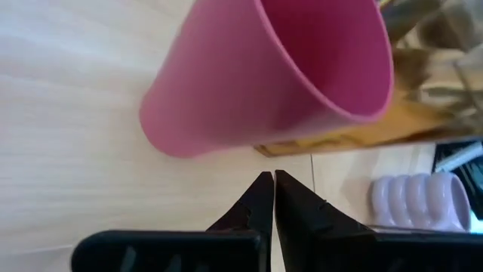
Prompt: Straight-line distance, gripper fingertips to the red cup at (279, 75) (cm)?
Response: 5

